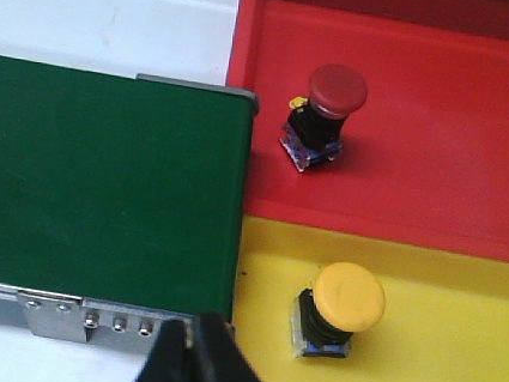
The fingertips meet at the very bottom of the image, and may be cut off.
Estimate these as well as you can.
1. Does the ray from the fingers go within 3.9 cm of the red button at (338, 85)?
No.
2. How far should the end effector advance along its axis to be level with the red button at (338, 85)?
Roughly 11.0 in.
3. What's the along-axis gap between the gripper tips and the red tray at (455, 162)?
Roughly 13.1 in.
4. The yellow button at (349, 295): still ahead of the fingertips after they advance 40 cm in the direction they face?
No.
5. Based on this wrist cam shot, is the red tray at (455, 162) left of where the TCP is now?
No.
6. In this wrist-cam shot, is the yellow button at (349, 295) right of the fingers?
Yes.
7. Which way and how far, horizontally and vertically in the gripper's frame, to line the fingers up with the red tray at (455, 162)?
7.7 in right; 2.2 in down.
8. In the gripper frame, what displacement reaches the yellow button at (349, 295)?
3.2 in right; 3.3 in down; 7.0 in forward.
